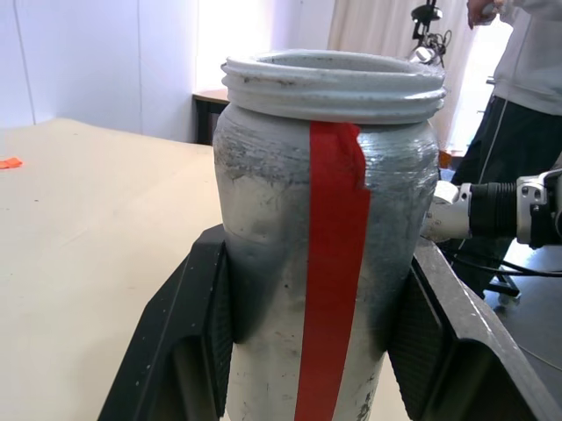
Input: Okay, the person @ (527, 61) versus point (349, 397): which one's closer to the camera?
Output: Point (349, 397) is nearer the lens.
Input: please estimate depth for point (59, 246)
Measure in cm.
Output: About 32.0 cm from the camera.
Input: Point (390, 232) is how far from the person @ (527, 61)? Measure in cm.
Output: They're about 111.1 cm apart.
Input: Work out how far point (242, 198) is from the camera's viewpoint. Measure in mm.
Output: About 64 mm from the camera.
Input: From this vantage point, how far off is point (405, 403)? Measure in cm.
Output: Its depth is about 7.3 cm.
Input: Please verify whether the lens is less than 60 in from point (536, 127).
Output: yes
